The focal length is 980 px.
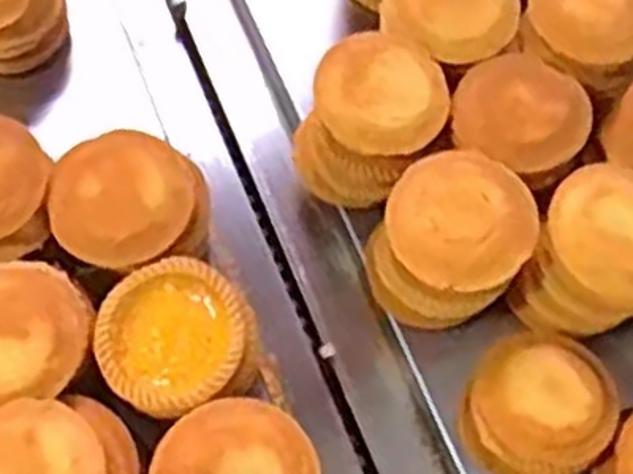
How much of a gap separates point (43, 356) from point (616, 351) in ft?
1.173

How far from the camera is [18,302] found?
45.6 centimetres

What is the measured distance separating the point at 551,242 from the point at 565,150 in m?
0.051

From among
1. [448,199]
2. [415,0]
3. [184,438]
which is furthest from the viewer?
[415,0]

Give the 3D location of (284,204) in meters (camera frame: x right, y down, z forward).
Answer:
(-0.020, -0.020, 0.614)

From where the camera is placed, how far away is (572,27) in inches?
21.87

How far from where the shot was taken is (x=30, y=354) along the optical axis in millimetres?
448

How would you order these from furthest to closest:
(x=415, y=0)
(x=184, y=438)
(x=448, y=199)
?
(x=415, y=0) → (x=448, y=199) → (x=184, y=438)

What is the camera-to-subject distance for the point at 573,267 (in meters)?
0.489

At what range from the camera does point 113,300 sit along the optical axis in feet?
1.548

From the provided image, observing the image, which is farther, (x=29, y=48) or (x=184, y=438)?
(x=29, y=48)

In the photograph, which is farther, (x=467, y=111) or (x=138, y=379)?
(x=467, y=111)

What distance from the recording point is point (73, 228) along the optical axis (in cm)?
48.4

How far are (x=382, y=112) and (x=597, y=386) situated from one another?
17.7 centimetres

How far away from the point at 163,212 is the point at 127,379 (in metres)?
0.082

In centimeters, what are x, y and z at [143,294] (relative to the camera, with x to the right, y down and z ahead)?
(-8.3, 2.8, 47.3)

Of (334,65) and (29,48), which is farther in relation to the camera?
(29,48)

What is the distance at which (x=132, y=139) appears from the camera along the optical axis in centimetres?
49.0

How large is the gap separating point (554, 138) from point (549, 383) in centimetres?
12.5

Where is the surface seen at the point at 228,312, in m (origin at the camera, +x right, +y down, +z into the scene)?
(-0.042, 0.036, 0.467)

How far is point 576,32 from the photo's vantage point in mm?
555

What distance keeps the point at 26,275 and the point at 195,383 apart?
3.83 inches

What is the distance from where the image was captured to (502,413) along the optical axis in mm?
485
